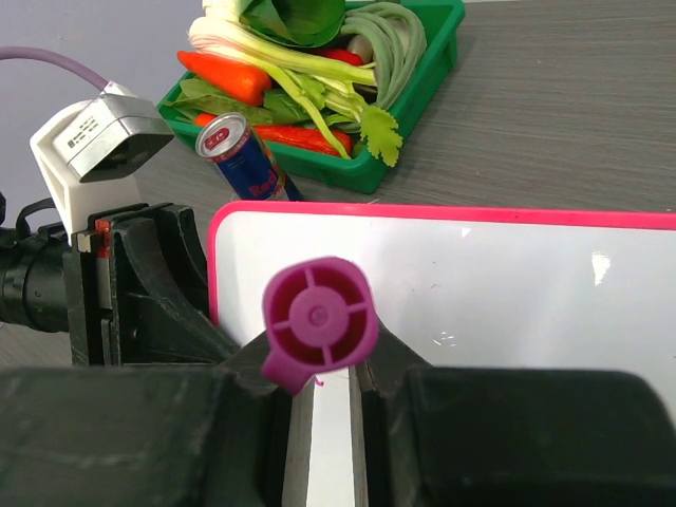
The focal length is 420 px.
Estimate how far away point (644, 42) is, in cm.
39.7
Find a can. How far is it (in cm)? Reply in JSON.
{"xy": [228, 143], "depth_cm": 34.9}
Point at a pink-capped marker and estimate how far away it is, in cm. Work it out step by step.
Pixel: (320, 316)
Endpoints: (269, 342), (370, 292)
Size in the image = sqrt((370 - 269)**2 + (342 - 292)**2) = 113 px
Actual size ~ 1.6 cm
Distance = focal length * actual size / size in the image = 420 * 1.6 / 113 = 5.9 cm
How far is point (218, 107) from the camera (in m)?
0.519
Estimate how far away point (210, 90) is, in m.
0.517
